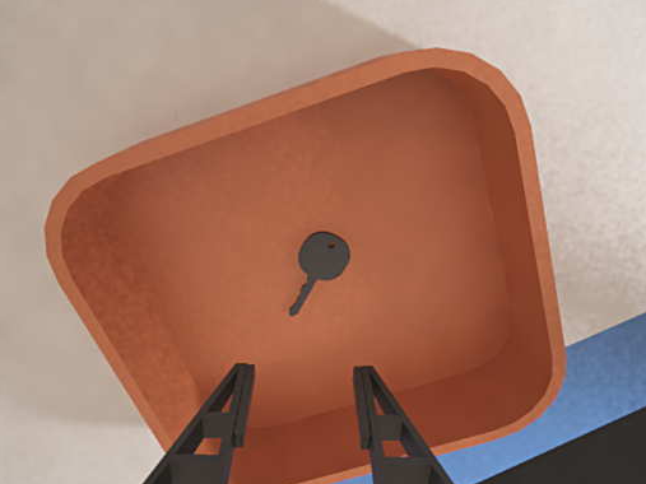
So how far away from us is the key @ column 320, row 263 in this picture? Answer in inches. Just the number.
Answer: 9.7
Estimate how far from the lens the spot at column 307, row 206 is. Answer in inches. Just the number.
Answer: 9.3
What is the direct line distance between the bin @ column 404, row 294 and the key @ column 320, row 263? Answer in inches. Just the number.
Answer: 2.1
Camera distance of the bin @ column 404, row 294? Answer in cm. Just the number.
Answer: 25.8
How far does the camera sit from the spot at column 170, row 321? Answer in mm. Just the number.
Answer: 260
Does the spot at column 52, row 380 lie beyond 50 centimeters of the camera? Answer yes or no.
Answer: No
